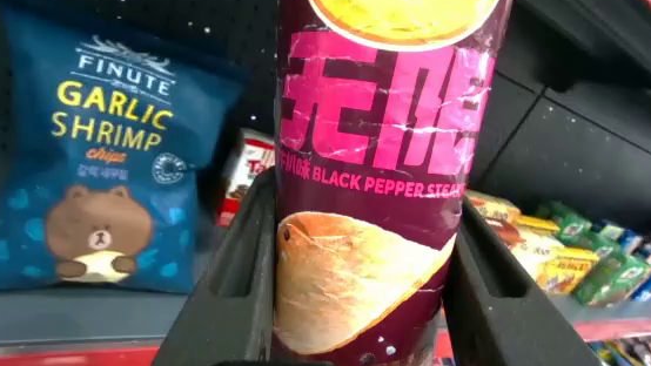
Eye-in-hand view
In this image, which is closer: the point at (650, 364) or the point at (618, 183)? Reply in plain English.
Checking the point at (650, 364) against the point at (618, 183), the one with less depth is the point at (618, 183).
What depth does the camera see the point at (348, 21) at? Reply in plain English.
The distance between the lens and the point at (348, 21) is 7.6 cm.
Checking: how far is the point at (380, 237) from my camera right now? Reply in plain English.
From the look of it, the point at (380, 237) is 8.5 cm from the camera.
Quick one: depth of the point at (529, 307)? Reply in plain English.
The estimated depth of the point at (529, 307) from the camera is 7.9 cm.
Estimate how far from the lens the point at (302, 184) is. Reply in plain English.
The point at (302, 184) sits 8.8 cm from the camera.
